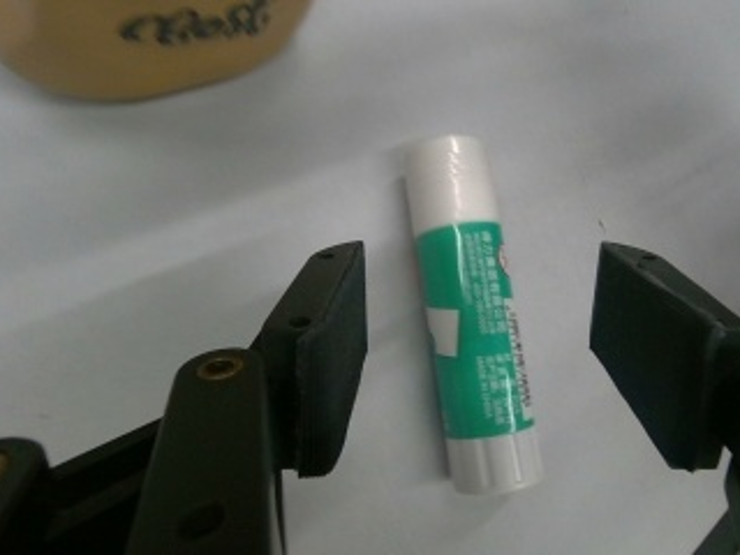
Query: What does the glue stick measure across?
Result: 2.3cm
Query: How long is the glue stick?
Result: 9.7cm
